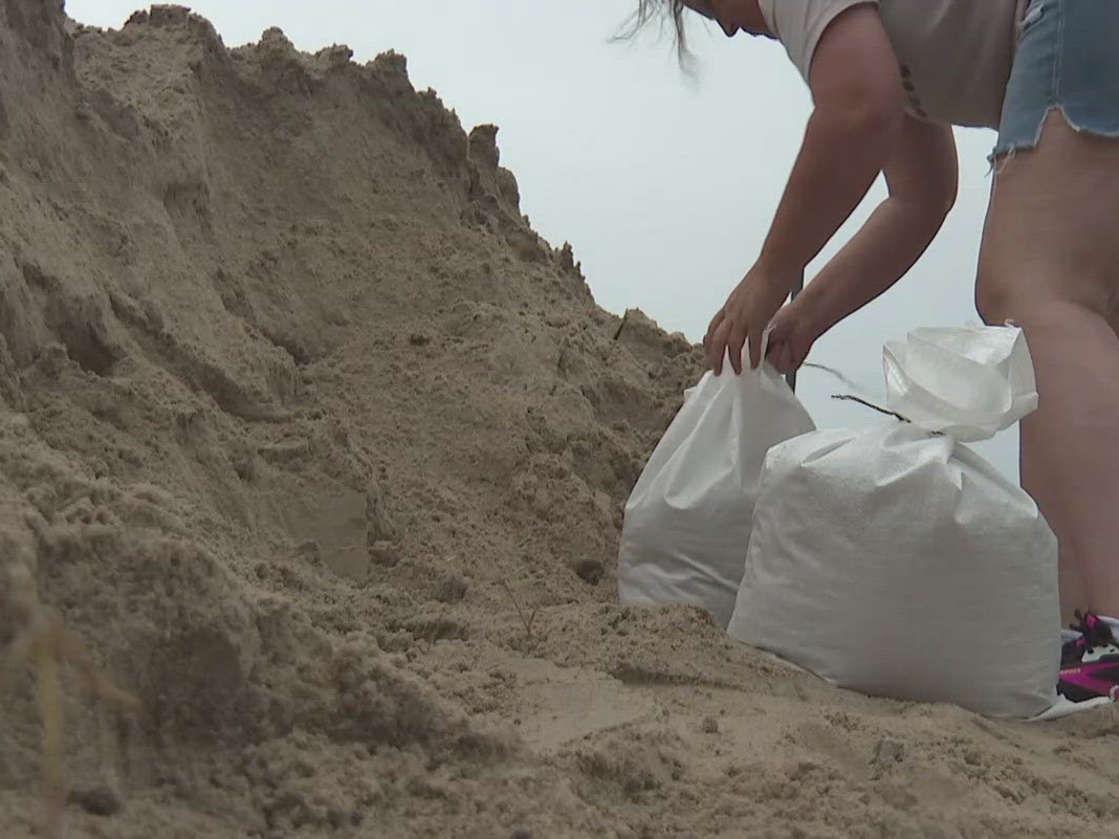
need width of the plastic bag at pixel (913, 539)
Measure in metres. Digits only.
0.382

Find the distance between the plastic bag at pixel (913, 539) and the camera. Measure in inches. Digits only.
109.8

